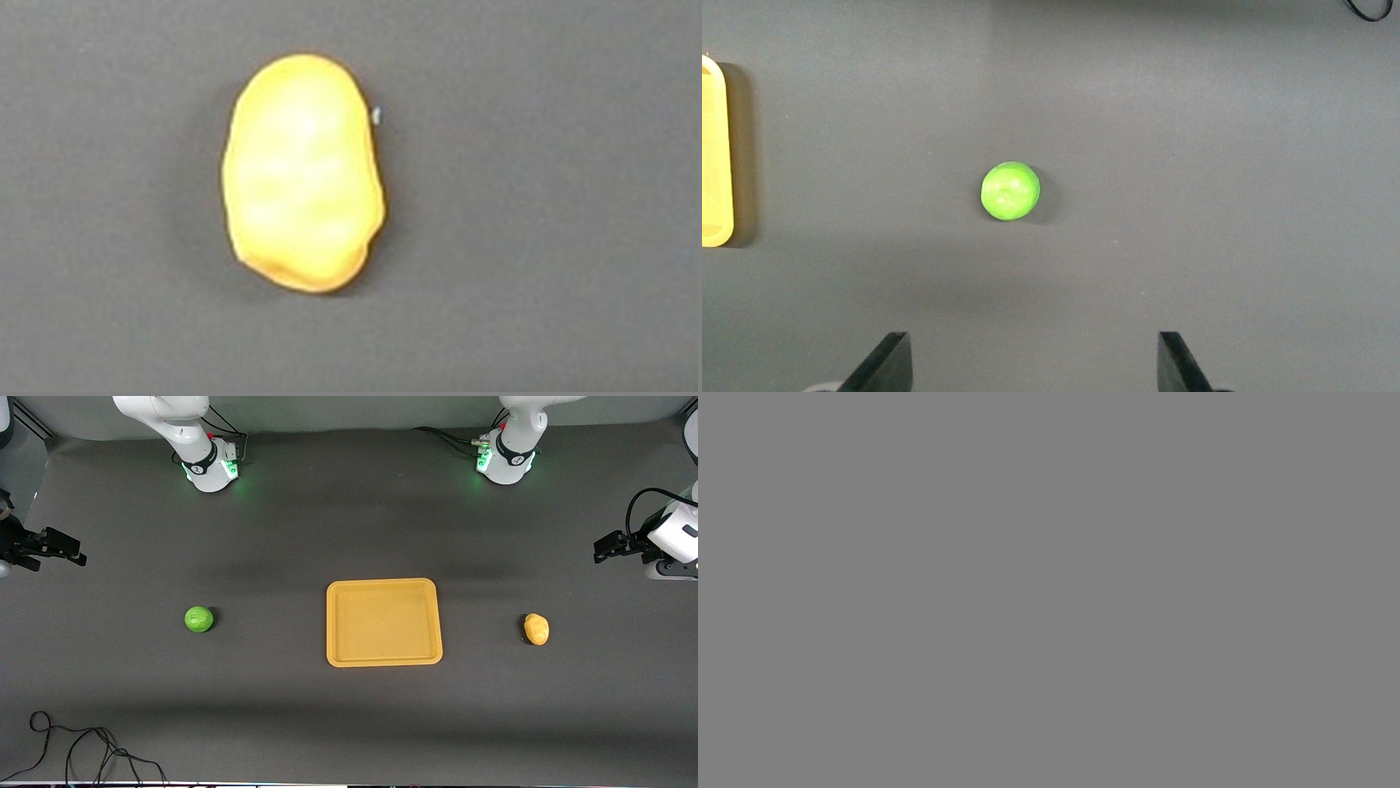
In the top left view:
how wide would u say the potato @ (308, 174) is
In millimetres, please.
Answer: About 63 millimetres
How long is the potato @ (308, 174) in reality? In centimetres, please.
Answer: About 9.4 centimetres
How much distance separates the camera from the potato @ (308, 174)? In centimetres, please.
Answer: About 45.9 centimetres
